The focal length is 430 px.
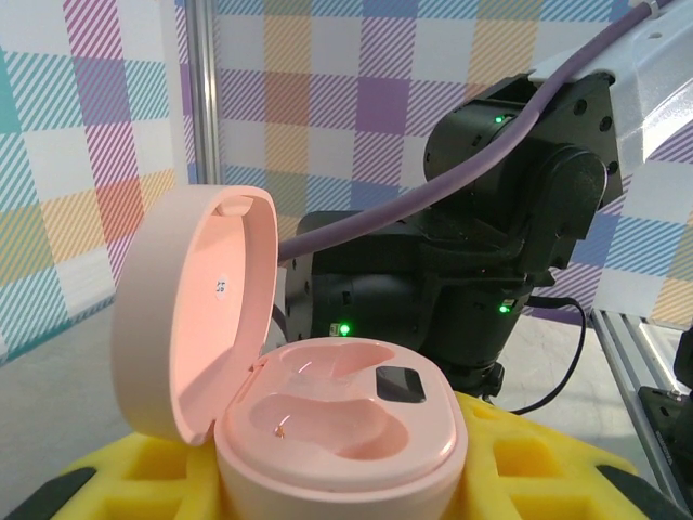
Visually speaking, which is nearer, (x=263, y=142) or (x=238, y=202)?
(x=238, y=202)

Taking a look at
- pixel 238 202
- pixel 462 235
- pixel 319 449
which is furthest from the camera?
pixel 462 235

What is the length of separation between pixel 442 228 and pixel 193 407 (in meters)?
0.16

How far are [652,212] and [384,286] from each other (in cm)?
64.6

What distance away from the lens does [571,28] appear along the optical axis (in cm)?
59.6

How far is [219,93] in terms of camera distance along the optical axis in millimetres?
802

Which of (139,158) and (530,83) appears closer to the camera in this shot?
(530,83)

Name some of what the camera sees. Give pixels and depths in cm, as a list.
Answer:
- open pink charging case (337, 424): 7.0 cm

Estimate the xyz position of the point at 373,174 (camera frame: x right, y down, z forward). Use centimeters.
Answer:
(5.9, -15.5, 76.3)

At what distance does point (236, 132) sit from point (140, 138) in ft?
0.62

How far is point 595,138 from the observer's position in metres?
0.18

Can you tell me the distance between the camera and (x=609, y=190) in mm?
193

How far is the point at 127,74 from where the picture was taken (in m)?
0.64

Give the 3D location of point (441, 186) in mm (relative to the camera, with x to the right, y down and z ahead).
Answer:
(36, -27, 151)

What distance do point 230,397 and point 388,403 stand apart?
3.1 centimetres

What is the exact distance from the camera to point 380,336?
7.45 inches

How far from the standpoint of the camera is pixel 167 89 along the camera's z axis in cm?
72.9

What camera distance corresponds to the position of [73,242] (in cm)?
60.2
